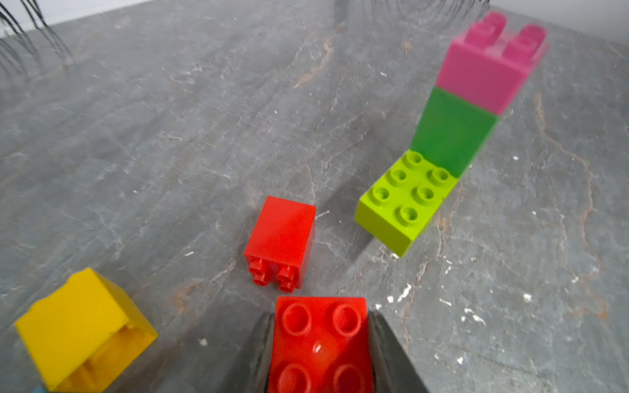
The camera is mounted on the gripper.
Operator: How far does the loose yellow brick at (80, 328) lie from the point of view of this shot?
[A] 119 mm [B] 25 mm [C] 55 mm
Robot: A
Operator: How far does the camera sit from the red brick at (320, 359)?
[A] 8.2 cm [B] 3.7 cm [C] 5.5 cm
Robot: A
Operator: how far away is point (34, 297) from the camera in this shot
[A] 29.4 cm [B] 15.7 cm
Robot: B
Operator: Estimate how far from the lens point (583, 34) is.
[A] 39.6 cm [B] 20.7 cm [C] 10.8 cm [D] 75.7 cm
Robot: A
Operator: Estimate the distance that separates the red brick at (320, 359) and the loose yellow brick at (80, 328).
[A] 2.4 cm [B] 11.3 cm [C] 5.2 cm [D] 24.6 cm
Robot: B
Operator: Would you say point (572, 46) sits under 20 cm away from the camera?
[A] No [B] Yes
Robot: A
